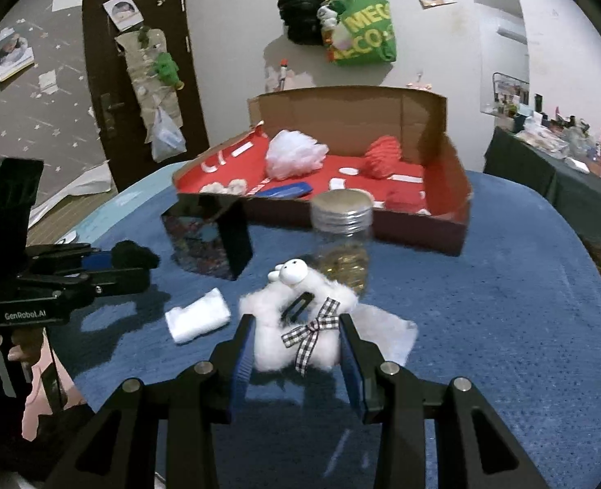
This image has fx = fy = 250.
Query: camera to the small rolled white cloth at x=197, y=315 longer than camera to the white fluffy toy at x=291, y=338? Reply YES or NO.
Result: YES
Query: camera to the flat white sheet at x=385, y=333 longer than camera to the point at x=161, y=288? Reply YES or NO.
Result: NO
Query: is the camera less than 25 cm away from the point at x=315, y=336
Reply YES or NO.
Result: YES
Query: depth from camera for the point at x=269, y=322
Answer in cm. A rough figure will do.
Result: Its depth is about 12 cm.
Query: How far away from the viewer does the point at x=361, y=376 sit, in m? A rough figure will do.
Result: I'd estimate 0.07 m.
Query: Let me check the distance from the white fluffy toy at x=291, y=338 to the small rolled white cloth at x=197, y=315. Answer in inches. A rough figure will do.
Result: They're about 4 in apart.
